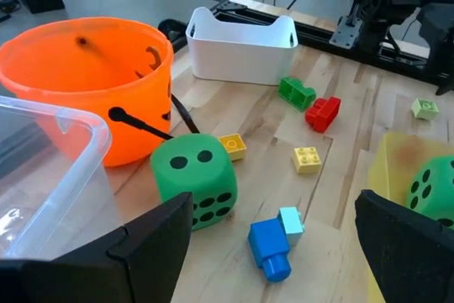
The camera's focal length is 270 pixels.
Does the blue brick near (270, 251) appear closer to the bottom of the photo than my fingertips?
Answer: Yes.
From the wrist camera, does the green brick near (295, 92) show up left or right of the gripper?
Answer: The answer is right.
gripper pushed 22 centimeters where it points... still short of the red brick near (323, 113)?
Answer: Yes
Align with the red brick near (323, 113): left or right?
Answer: Right, as far as I can tell.
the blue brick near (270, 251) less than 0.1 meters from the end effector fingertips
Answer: No
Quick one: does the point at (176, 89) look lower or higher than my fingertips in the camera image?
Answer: In the camera image, the point at (176, 89) appears higher than the fingertips.
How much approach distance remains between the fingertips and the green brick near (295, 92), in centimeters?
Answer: I'd say 38.7 centimeters.
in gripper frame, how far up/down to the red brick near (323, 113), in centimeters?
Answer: Move the gripper 3.1 centimeters down.
